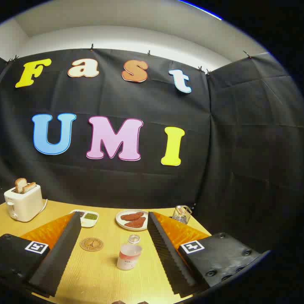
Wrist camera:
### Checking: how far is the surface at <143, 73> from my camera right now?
Roughly 92.5 cm

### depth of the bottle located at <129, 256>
Roughly 25.8 cm

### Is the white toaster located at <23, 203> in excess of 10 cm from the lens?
Yes

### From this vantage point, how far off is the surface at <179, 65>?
Roughly 105.4 cm

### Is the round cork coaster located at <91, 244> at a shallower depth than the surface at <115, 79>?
Yes

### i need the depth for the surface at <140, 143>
Roughly 90.0 cm

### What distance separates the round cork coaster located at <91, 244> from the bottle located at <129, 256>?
Roughly 20.6 cm

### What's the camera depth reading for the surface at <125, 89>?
Roughly 86.7 cm

